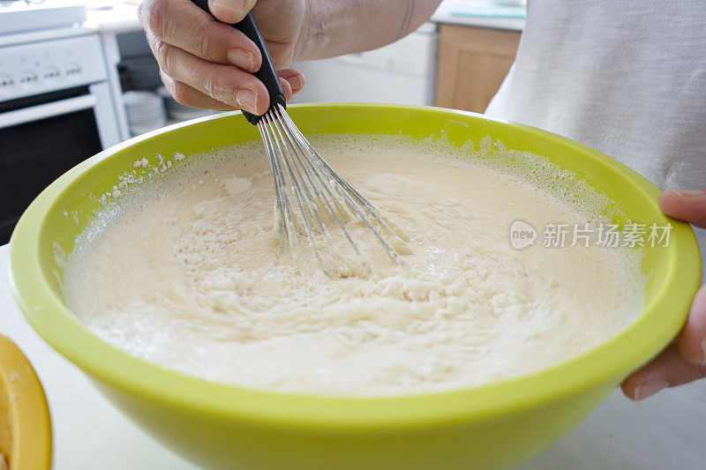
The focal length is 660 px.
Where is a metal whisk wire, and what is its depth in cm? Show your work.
Location: (319, 197)
Endpoints: (259, 122), (405, 270)
Size in the image = sqrt((405 - 259)^2 + (270 - 122)^2) = 208 px
Real size: about 12.5 cm
Depth = focal length * real size / size in the image = 660 * 12.5 / 208 = 39.7 cm
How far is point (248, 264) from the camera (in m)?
0.367
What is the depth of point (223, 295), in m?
0.336
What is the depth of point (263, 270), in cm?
36.2
